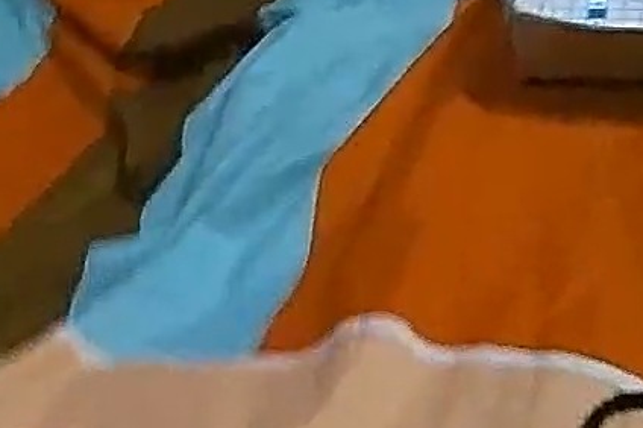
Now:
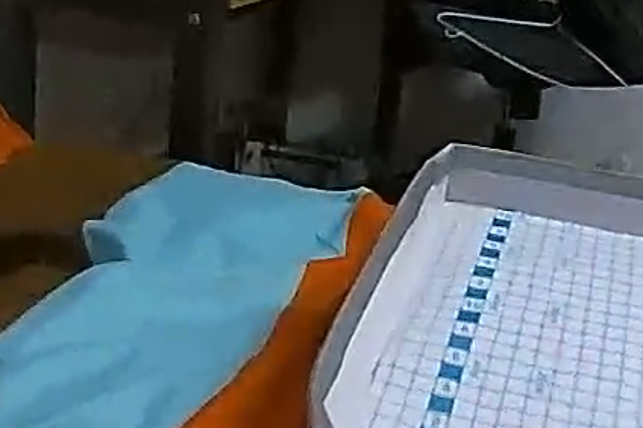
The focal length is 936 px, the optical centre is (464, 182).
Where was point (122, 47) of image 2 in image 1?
out of view
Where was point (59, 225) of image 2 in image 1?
[235, 18]
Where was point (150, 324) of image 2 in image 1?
[346, 43]
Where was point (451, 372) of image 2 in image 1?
out of view
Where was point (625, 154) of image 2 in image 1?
out of view
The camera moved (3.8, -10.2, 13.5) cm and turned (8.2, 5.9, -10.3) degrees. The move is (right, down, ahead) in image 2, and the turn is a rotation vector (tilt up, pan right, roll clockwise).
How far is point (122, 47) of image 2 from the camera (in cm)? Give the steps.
Match in image 1: out of view, so can't triangulate
Depth ≈ 118.1 cm
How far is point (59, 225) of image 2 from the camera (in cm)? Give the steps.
Match in image 1: (235, 18)
Lens distortion: too large to triangulate
Depth ≈ 67.0 cm
